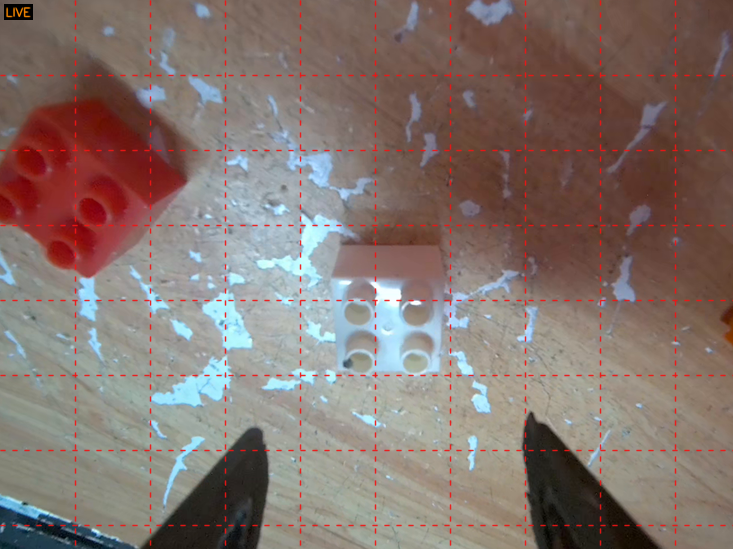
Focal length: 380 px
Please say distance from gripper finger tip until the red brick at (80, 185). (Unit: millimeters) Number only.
109

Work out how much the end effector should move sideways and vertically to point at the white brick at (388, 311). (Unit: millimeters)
left: 3 and up: 18

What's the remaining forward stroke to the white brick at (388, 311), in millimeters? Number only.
28

